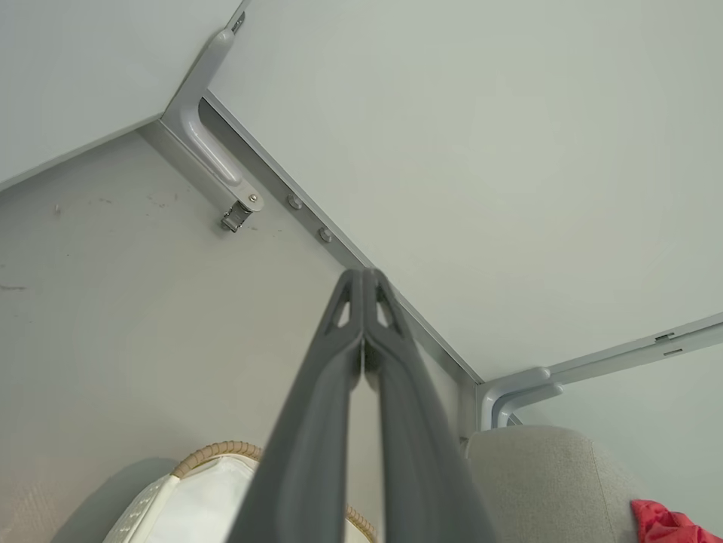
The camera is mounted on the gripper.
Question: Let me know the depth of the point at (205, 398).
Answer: 505 mm.

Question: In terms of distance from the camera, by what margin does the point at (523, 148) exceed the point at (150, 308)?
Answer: 87 mm.

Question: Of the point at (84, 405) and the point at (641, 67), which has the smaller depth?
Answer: The point at (84, 405).

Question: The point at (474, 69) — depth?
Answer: 533 mm.

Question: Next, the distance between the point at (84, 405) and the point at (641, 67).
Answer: 822 mm.

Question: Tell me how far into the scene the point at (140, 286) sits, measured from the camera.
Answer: 500 mm.

